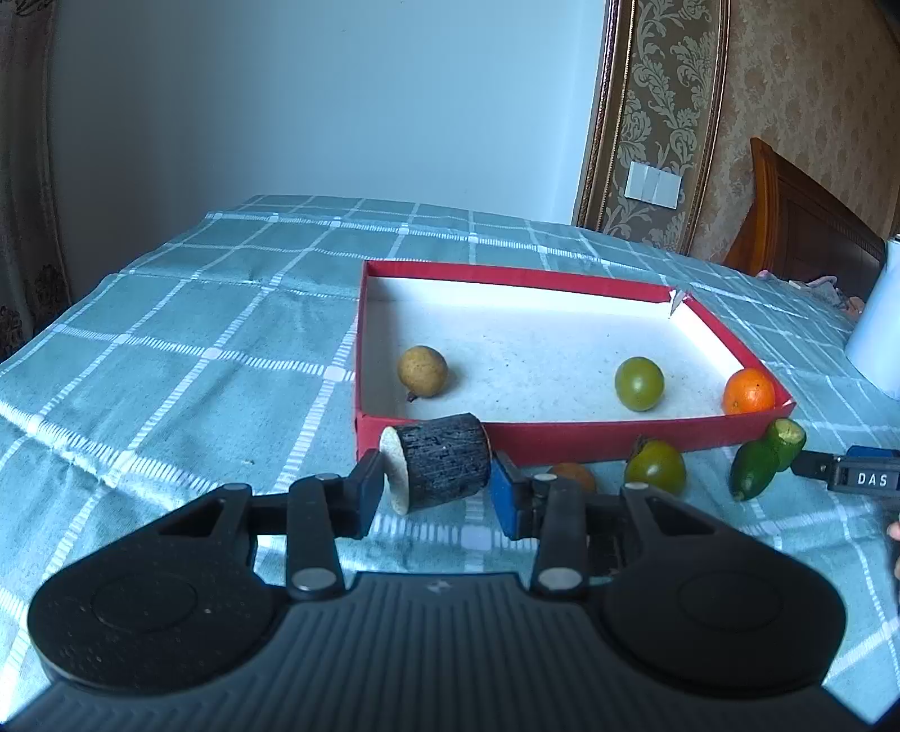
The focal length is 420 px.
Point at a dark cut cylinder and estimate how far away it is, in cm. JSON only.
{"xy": [436, 461], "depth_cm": 13.2}
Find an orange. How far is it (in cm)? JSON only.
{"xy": [748, 389], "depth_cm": 23.1}
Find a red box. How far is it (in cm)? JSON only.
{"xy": [473, 318], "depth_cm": 32.0}
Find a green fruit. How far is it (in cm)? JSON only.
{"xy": [639, 377], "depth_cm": 23.7}
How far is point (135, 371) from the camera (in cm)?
22.0
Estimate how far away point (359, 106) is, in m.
0.701
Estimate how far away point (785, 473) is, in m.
0.208
